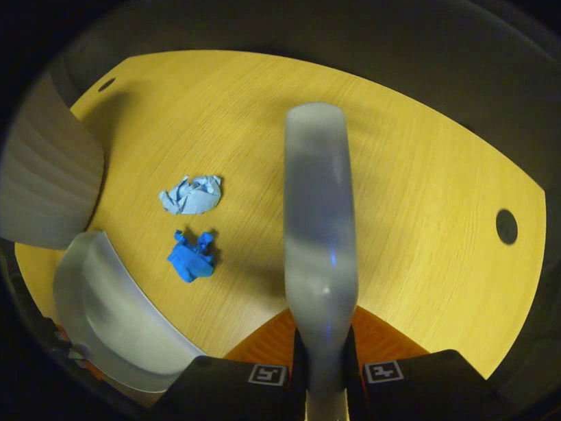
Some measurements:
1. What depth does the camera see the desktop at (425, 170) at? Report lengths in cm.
25.2 cm
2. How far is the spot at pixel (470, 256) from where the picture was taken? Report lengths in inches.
8.4 in
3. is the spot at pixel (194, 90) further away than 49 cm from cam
no
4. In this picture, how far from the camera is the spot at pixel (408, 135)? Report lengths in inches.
10.5 in
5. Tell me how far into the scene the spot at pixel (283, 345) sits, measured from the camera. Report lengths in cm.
8.4 cm
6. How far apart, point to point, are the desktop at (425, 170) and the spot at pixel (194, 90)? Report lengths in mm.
405 mm
